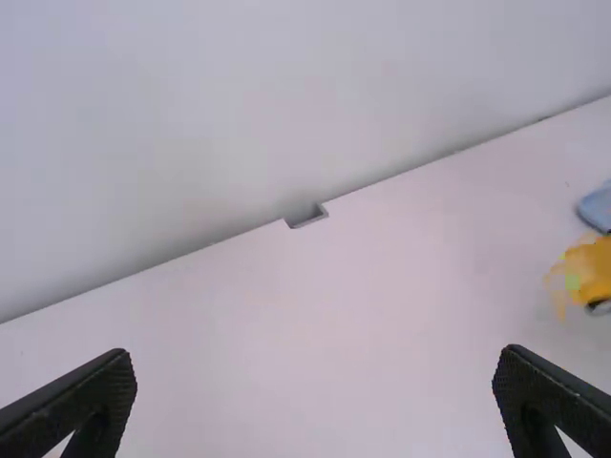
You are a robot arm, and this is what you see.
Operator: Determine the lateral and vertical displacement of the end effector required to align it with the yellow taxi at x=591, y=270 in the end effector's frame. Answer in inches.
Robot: Go 9.6 inches right and 3.9 inches down.
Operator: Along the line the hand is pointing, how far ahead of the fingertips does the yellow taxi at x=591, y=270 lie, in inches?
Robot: Still 8.1 inches.
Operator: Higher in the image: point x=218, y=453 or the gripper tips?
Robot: The gripper tips are higher in the image.
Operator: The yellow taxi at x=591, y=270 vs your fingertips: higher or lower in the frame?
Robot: In the frame, the yellow taxi at x=591, y=270 appears higher than the fingertips.
